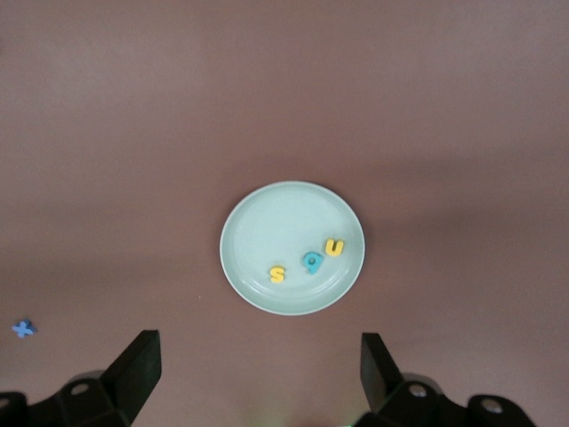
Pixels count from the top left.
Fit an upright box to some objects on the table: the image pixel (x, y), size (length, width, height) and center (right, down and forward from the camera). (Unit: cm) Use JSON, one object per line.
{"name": "light green plate", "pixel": [265, 239], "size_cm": [19.3, 19.0, 1.8], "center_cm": [1.0, 5.2, 48.4]}

